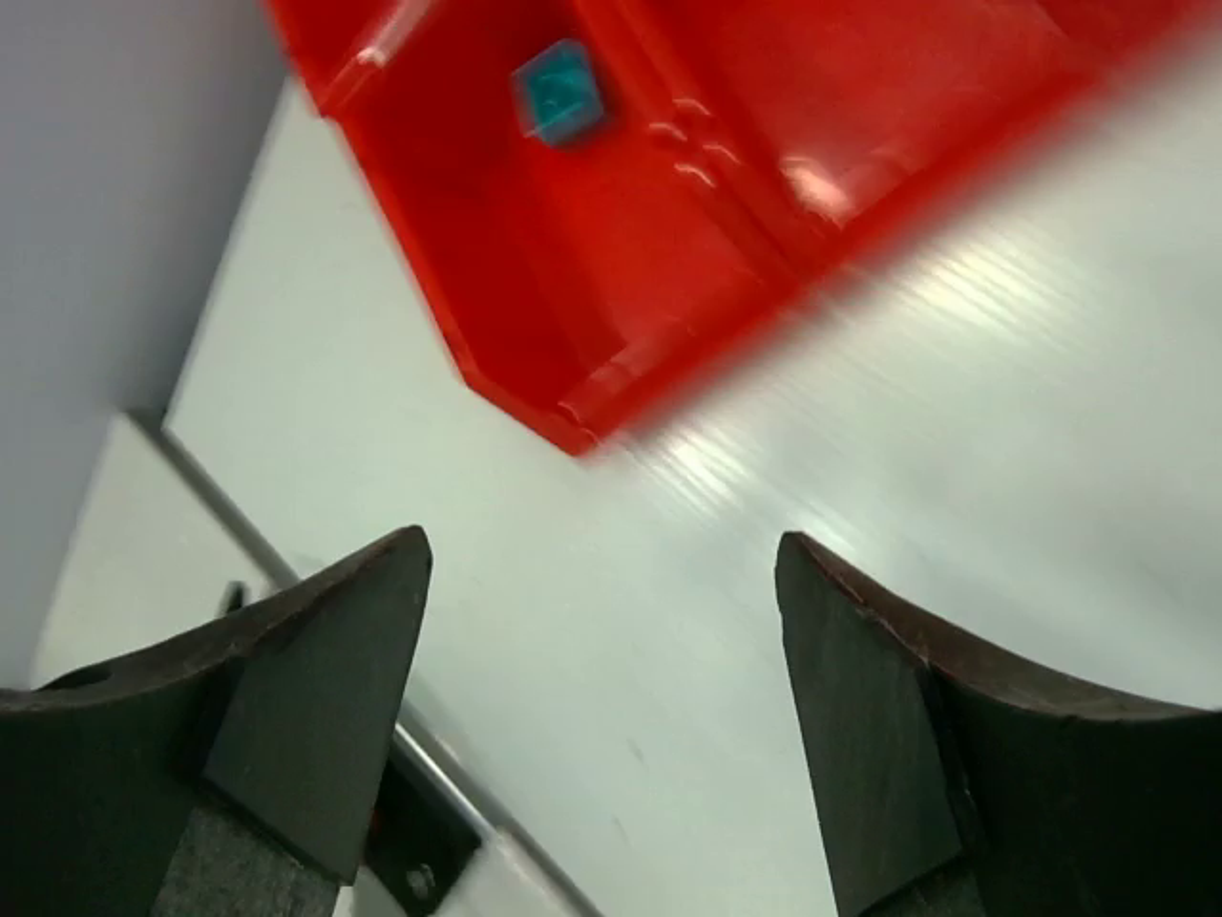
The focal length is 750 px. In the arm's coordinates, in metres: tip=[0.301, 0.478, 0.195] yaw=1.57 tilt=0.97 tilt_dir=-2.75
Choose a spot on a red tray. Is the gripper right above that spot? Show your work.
Red tray: pixel (770, 134)
Where the gripper would land: (835, 497)
Offset right in the picture ≈ -0.022 m
Offset up in the picture ≈ 0.146 m
Picture right, in the arm's axes = (cos(yaw), sin(yaw)) = (cos(1.57), sin(1.57)) = (0.001, 1.000)
Picture up, in the arm's axes = (-sin(yaw), cos(yaw)) = (-1.000, 0.001)
Move = offset right × picture right + offset up × picture up = -0.022 × (0.001, 1.000) + 0.146 × (-1.000, 0.001) = (-0.146, -0.022) m
Target = tip + move = (0.301, 0.478) + (-0.146, -0.022) = (0.155, 0.456) m
Length of the move = √((-0.146)² + (-0.022)²) = 0.148 m
Lined up (within 0.02 m)? 0.148 ≥ 0.02, so no
